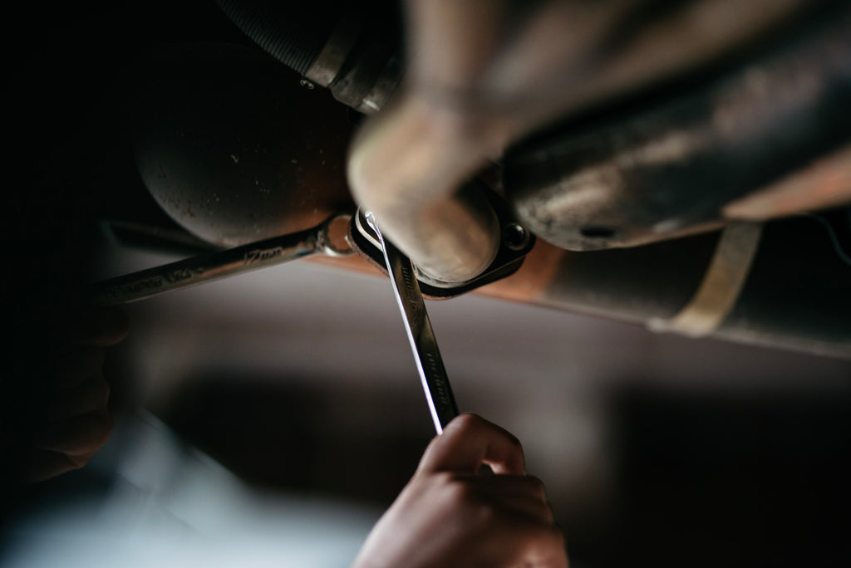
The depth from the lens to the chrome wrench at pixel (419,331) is 362 mm.
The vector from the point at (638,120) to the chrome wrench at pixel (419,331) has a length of 184 mm.
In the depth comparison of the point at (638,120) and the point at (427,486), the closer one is the point at (638,120).
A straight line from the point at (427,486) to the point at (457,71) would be 198 mm long.
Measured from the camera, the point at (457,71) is 187 mm away.
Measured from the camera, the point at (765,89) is 193 mm away.
